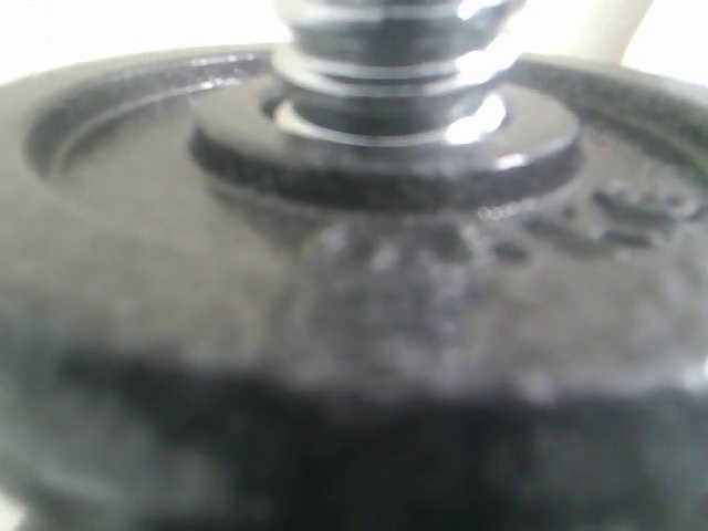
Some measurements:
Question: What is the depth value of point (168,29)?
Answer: about 16.8 centimeters

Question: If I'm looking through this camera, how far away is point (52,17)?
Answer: about 16.3 centimeters

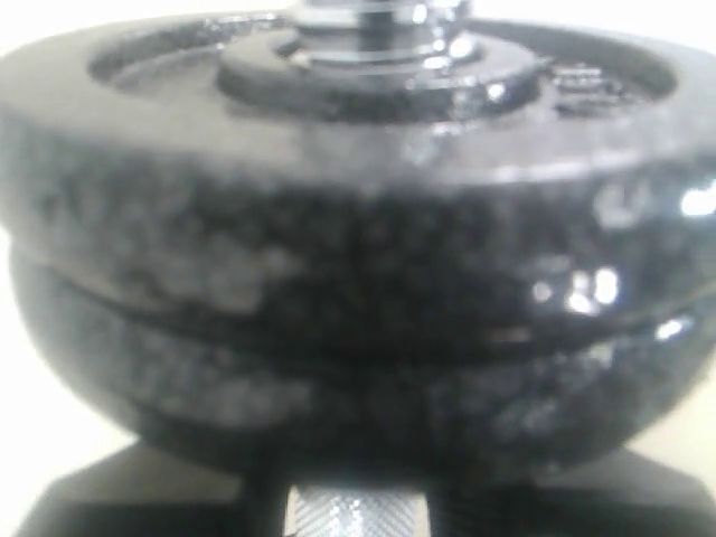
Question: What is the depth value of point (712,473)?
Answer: about 22.2 centimeters

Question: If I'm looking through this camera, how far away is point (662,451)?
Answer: about 22.4 centimeters

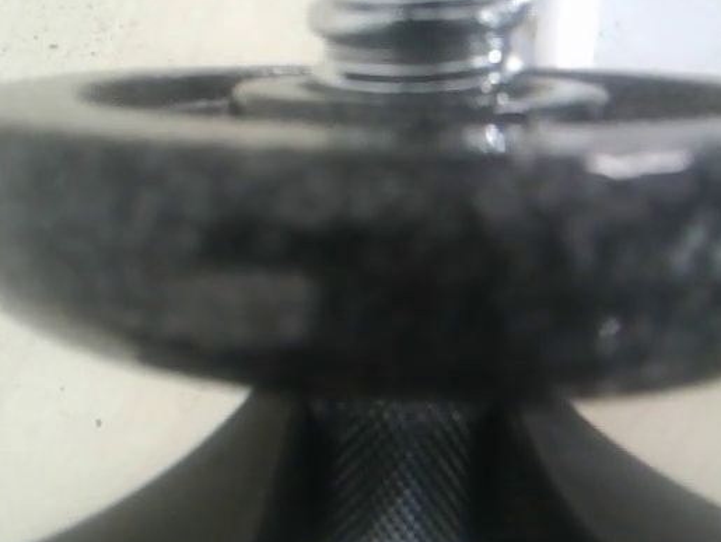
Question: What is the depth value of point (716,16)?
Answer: about 19.9 centimeters

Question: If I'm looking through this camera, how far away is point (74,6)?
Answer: about 19.2 centimeters

